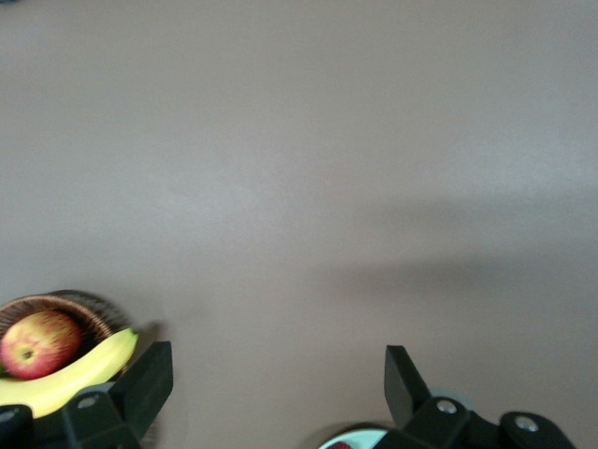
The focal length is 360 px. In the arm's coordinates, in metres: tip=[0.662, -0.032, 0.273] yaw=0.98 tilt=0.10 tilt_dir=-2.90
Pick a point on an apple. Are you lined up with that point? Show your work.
Apple: at (36, 341)
Going straight down, the gripper lands at: (311, 275)
Gap right in the image: about -0.304 m
Gap up in the image: about -0.063 m
Image right, in the arm's axes = (cos(yaw), sin(yaw)) = (cos(0.98), sin(0.98)) = (0.557, 0.830)
Image up, in the arm's axes = (-sin(yaw), cos(yaw)) = (-0.830, 0.557)
Move = gap right * image right + gap up * image up = -0.304 * (0.557, 0.830) + (-0.063) * (-0.830, 0.557) = (-0.117, -0.287) m
Target = tip + move = (0.662, -0.032) + (-0.117, -0.287) = (0.545, -0.319) m
Distance to move = sqrt((-0.117)^2 + (-0.287)^2) = 0.310 m
Lined up (within 0.02 m)? 0.310 >= 0.02, so no
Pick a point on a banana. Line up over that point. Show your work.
Banana: at (78, 373)
Going straight down, the gripper lands at: (311, 275)
Gap right in the image: about -0.252 m
Gap up in the image: about -0.096 m
Image right, in the arm's axes = (cos(yaw), sin(yaw)) = (cos(0.98), sin(0.98)) = (0.557, 0.830)
Image up, in the arm's axes = (-sin(yaw), cos(yaw)) = (-0.830, 0.557)
Move = gap right * image right + gap up * image up = -0.252 * (0.557, 0.830) + (-0.096) * (-0.830, 0.557) = (-0.061, -0.263) m
Target = tip + move = (0.662, -0.032) + (-0.061, -0.263) = (0.601, -0.295) m
Distance to move = sqrt((-0.061)^2 + (-0.263)^2) = 0.270 m
Lined up before moving (within 0.02 m)? 0.270 >= 0.02, so no
